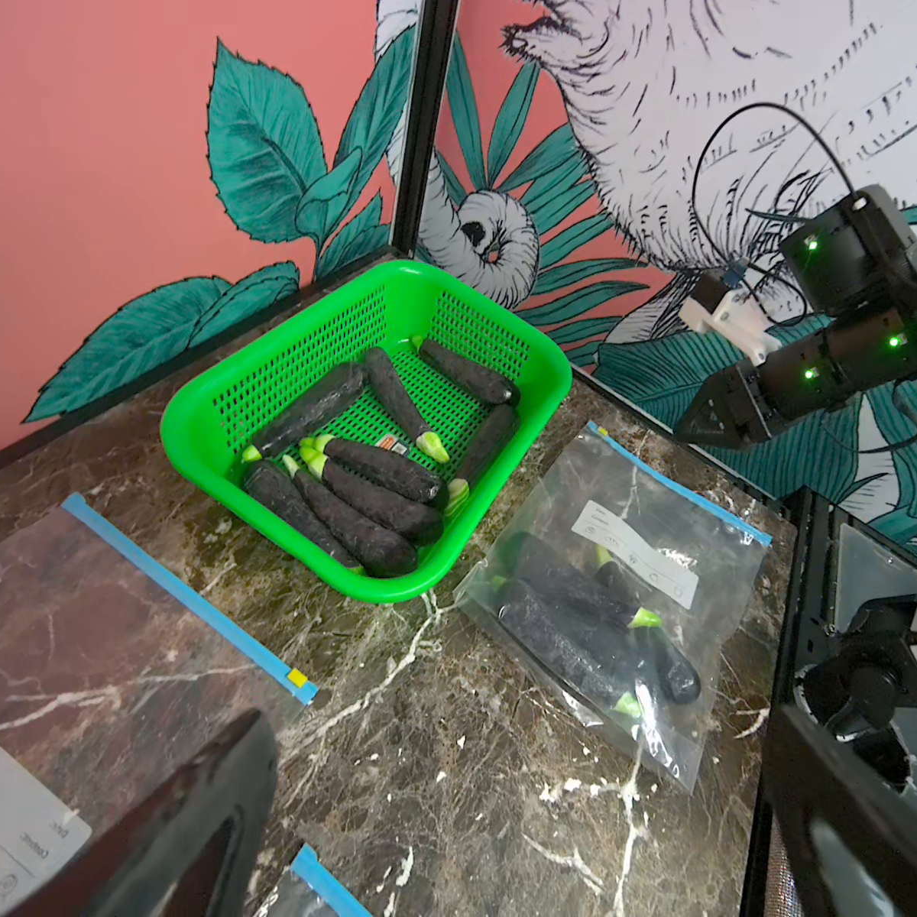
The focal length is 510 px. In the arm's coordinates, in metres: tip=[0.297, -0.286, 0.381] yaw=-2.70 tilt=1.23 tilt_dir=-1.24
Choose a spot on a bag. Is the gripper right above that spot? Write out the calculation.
Bag: pixel (609, 587)
Spot straight below the gripper: (367, 893)
Gap right in the picture ≈ 0.185 m
Gap up in the picture ≈ 0.214 m
Picture right, in the arm's axes = (cos(yaw), sin(yaw)) = (cos(-2.70), sin(-2.70)) = (-0.904, -0.427)
Picture up, in the arm's axes = (-sin(yaw), cos(yaw)) = (0.427, -0.904)
Move = gap right · picture right + gap up · picture up = 0.185 · (-0.904, -0.427) + 0.214 · (0.427, -0.904) = (-0.076, -0.272) m
Target = tip + move = (0.297, -0.286) + (-0.076, -0.272) = (0.221, -0.558) m
Distance to move = √((-0.076)² + (-0.272)²) = 0.282 m
Lined up (within 0.02 m)? 0.282 ≥ 0.02, so no
